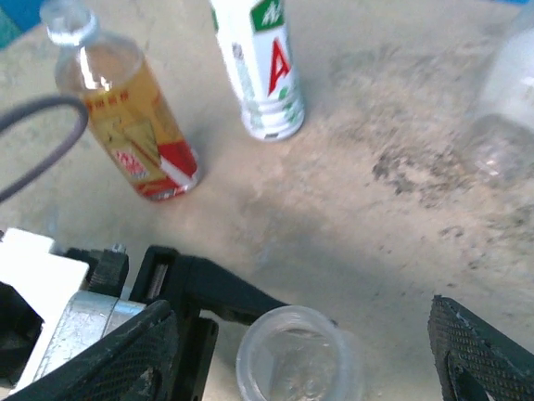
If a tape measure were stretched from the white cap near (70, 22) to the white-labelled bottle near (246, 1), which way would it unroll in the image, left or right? right
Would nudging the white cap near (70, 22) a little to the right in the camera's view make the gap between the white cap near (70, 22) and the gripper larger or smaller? smaller
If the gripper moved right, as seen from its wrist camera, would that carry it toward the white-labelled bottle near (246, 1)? no
